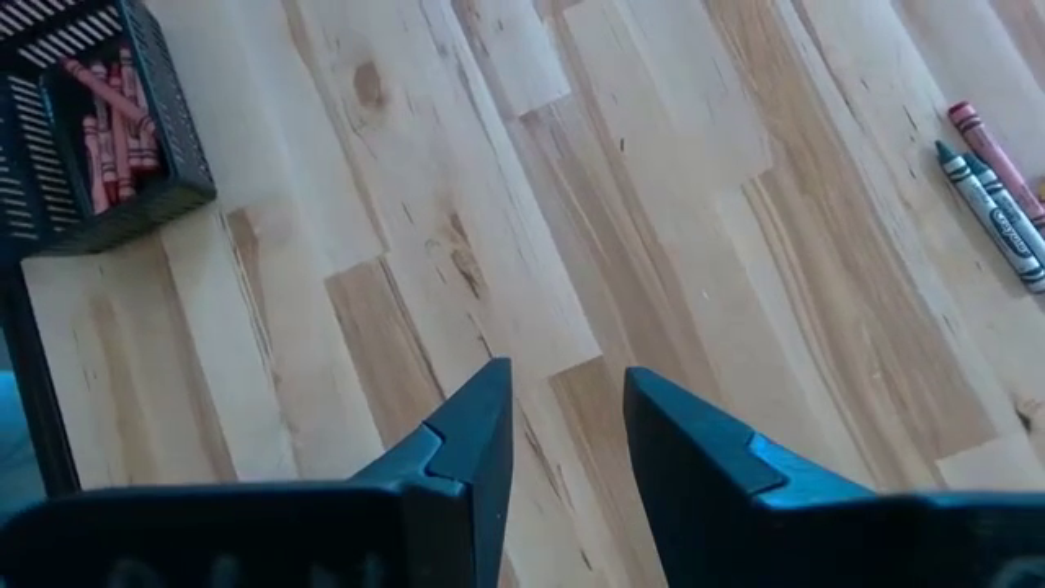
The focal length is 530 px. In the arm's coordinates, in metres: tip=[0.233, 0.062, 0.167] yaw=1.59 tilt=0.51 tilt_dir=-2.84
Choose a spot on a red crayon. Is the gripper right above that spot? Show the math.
Red crayon: at (964, 115)
Where the gripper would land: (603, 371)
Error right in the picture: about 0.189 m
Error up in the picture: about 0.132 m
Picture right, in the arm's axes = (cos(yaw), sin(yaw)) = (cos(1.59), sin(1.59)) = (-0.019, 1.000)
Picture up, in the arm's axes = (-sin(yaw), cos(yaw)) = (-1.000, -0.019)
Move = error right * picture right + error up * picture up = 0.189 * (-0.019, 1.000) + 0.132 * (-1.000, -0.019) = (-0.136, 0.186) m
New position = tip + move = (0.233, 0.062) + (-0.136, 0.186) = (0.097, 0.248) m
Length of the move = sqrt((-0.136)^2 + 0.186^2) = 0.230 m
Lined up (within 0.02 m)? 0.230 >= 0.02, so no
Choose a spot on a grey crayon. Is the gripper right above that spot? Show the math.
Grey crayon: at (1009, 244)
Where the gripper would land: (603, 371)
Error right in the picture: about 0.203 m
Error up in the picture: about 0.063 m
Picture right, in the arm's axes = (cos(yaw), sin(yaw)) = (cos(1.59), sin(1.59)) = (-0.019, 1.000)
Picture up, in the arm's axes = (-sin(yaw), cos(yaw)) = (-1.000, -0.019)
Move = error right * picture right + error up * picture up = 0.203 * (-0.019, 1.000) + 0.063 * (-1.000, -0.019) = (-0.067, 0.202) m
New position = tip + move = (0.233, 0.062) + (-0.067, 0.202) = (0.166, 0.264) m
Length of the move = sqrt((-0.067)^2 + 0.202^2) = 0.213 m
Lined up (within 0.02 m)? 0.213 >= 0.02, so no
